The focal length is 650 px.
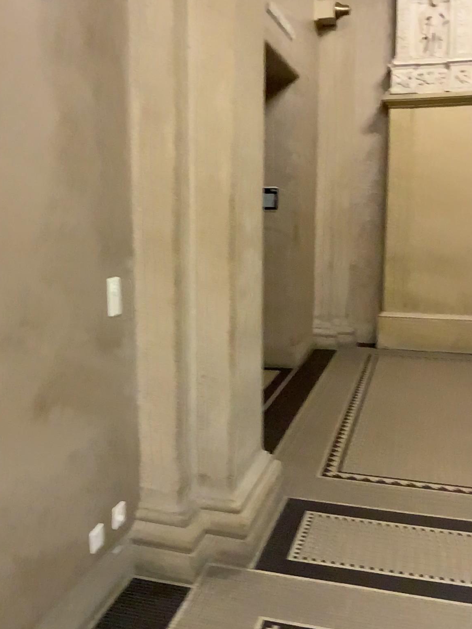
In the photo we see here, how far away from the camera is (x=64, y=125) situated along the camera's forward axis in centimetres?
207

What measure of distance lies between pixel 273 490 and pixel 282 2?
2.84 m

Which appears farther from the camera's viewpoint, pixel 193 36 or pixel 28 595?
pixel 193 36

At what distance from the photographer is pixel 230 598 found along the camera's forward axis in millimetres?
2561

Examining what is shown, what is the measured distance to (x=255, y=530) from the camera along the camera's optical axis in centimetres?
288

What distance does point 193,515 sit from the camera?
9.15ft

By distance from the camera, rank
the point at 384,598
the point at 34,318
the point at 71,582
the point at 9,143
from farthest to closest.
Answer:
the point at 384,598 > the point at 71,582 > the point at 34,318 > the point at 9,143

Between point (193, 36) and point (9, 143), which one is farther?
point (193, 36)

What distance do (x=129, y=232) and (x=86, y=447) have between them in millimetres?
827

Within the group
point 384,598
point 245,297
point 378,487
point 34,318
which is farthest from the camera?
point 378,487

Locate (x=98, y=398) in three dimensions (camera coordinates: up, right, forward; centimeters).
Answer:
(-31, -50, 240)

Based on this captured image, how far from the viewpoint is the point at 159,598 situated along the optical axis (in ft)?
8.35

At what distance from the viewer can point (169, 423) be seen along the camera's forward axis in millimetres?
2736

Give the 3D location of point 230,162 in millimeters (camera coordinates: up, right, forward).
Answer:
(639, -23, 2728)

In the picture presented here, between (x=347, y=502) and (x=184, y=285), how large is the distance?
149 cm

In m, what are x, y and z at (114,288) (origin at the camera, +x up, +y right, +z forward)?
(0.10, -0.46, 2.47)

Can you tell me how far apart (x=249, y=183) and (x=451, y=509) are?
189cm

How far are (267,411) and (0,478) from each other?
3064mm

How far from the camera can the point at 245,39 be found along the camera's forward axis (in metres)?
2.77

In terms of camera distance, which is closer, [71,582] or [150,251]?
[71,582]

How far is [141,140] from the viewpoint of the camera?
2497mm

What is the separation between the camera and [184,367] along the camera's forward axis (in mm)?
2786

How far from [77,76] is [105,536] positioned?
1668 mm
